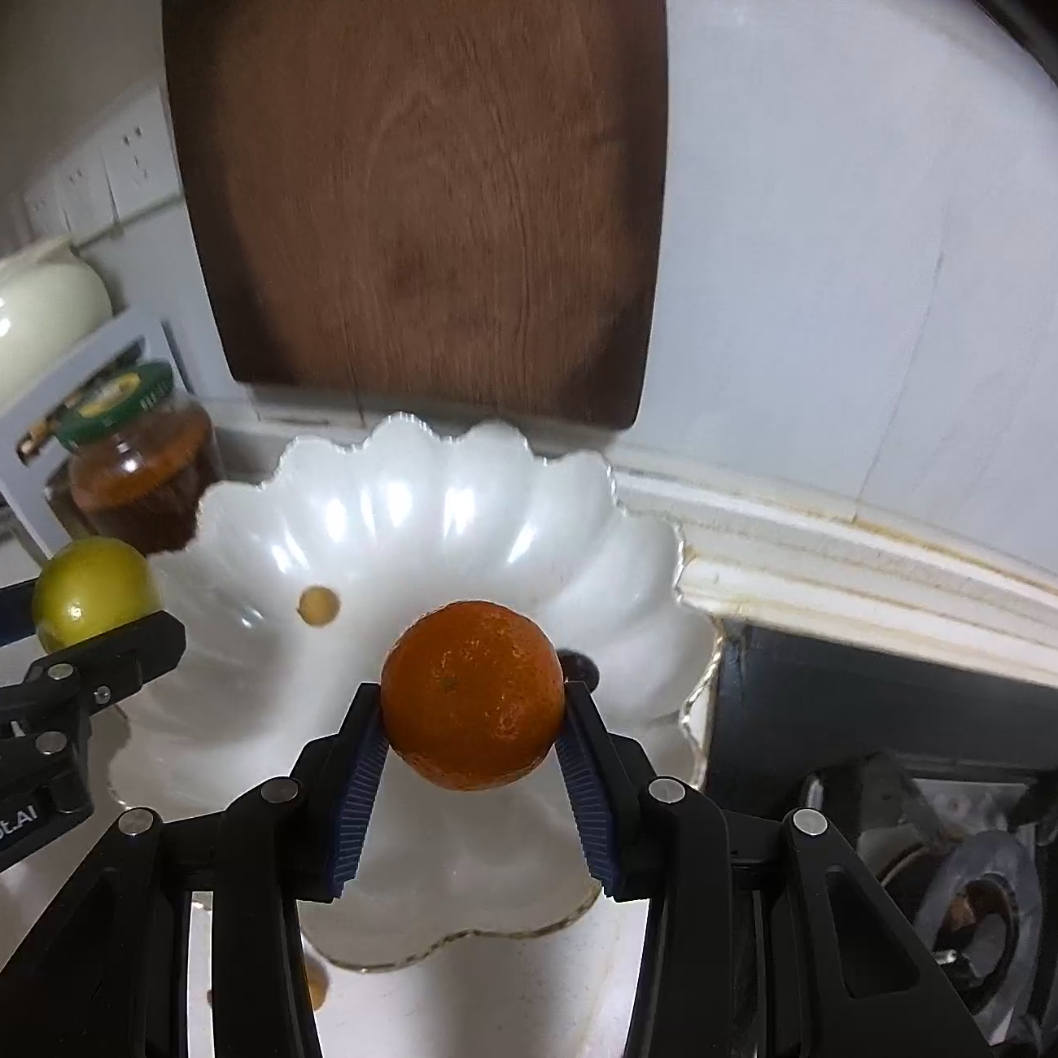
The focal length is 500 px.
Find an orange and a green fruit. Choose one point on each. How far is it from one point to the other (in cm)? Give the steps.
Orange: pixel (470, 681), depth ≈ 10.2 cm
Green fruit: pixel (95, 585), depth ≈ 11.4 cm
Difference across the image ≈ 10.8 cm
Depth difference = 11.4 − 10.2 = 1.2 cm
Distance = √(difference across the image² + depth difference²) = √(10.8² + 1.2²) = 10.9 cm
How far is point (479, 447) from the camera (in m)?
0.30
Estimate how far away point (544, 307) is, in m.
0.21
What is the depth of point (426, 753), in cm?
10.2
